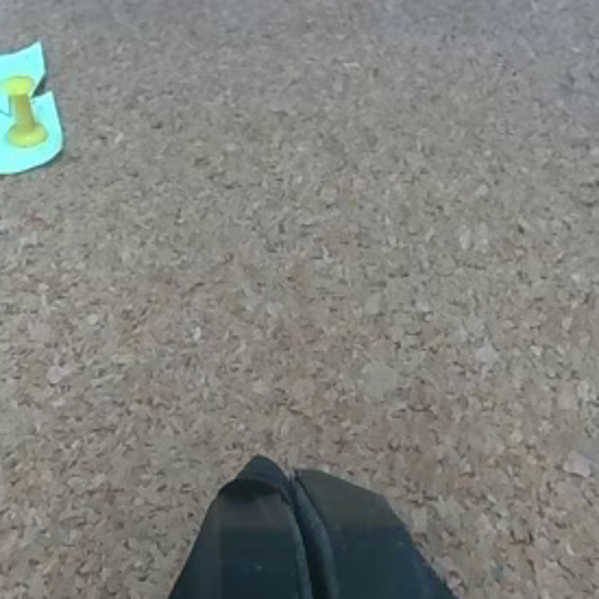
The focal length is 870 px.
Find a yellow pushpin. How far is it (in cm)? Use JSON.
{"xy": [27, 133], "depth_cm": 16.8}
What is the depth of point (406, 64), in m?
0.18
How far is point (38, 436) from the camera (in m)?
0.12
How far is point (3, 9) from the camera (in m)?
0.21
